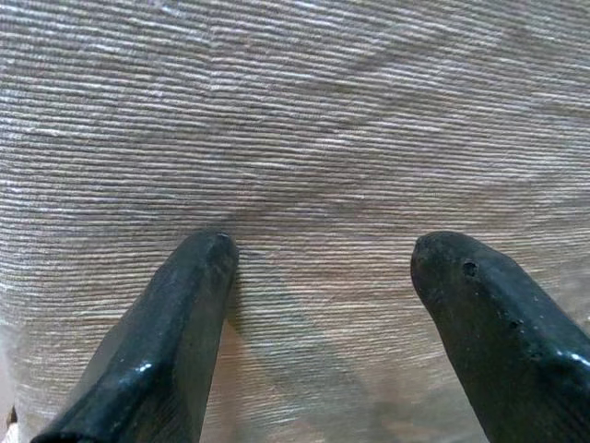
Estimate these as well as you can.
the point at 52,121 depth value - 8 centimeters
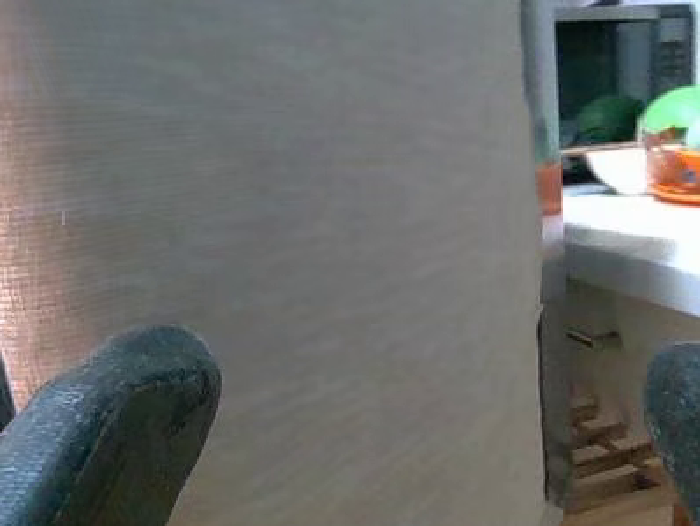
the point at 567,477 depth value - 57 centimeters
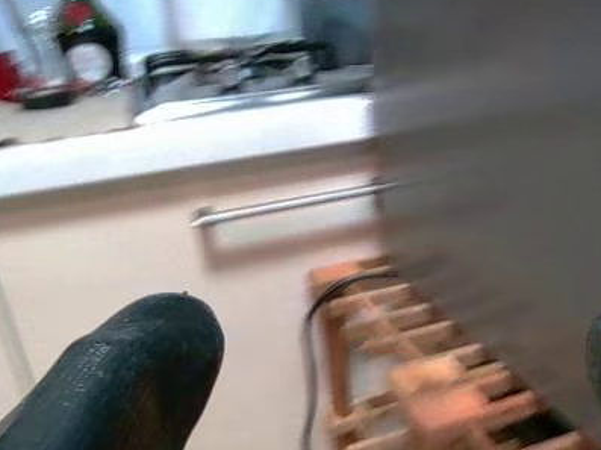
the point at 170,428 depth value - 8 centimeters
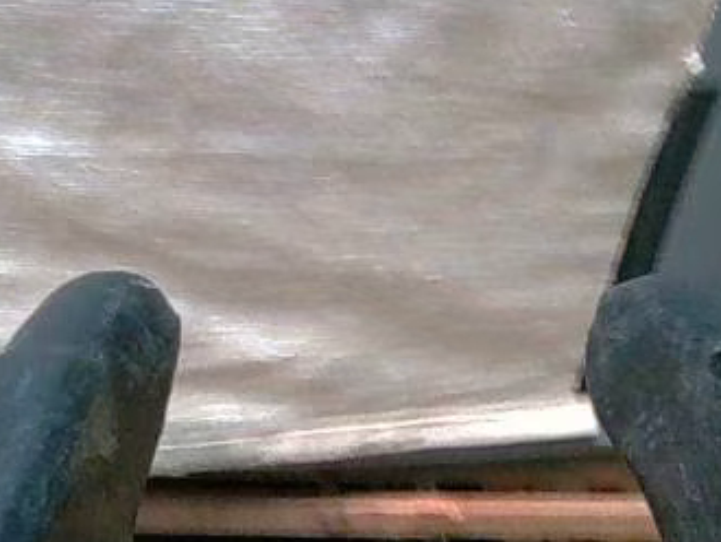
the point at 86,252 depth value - 28 centimeters
